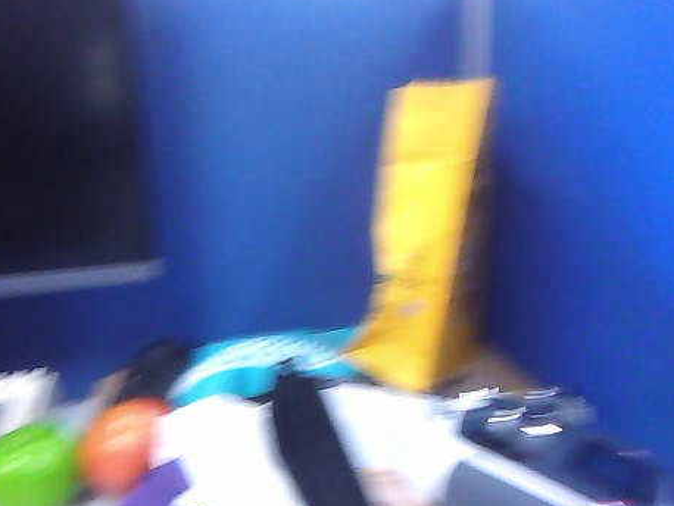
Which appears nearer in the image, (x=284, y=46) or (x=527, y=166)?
(x=527, y=166)

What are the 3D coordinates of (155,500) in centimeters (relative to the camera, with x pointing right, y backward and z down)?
(-12.1, -43.9, 16.5)

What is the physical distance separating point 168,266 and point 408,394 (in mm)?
308

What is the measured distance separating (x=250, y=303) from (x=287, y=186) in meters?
0.142

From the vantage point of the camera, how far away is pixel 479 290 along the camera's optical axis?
690mm

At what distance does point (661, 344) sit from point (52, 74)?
1.682 ft

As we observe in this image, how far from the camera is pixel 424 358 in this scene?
0.603 m

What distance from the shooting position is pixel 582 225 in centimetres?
56.3

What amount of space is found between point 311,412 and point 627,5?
379 mm

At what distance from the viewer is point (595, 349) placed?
55.8 cm

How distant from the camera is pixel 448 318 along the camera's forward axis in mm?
612

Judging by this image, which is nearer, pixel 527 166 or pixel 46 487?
pixel 46 487

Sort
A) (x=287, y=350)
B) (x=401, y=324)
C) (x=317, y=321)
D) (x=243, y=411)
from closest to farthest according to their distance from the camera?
(x=243, y=411) → (x=401, y=324) → (x=287, y=350) → (x=317, y=321)

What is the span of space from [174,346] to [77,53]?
0.927ft

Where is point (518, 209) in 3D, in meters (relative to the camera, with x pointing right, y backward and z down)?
(0.179, -0.666, -0.043)

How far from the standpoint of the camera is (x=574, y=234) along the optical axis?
0.576 m

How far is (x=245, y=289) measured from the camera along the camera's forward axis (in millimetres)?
759

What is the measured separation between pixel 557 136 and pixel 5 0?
0.466 meters

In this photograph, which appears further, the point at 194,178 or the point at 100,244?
the point at 194,178

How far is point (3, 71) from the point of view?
0.540 meters

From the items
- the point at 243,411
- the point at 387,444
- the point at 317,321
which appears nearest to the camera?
the point at 387,444

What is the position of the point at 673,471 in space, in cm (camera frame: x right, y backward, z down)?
(23.6, -47.3, 15.4)

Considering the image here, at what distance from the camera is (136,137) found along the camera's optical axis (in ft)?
1.894
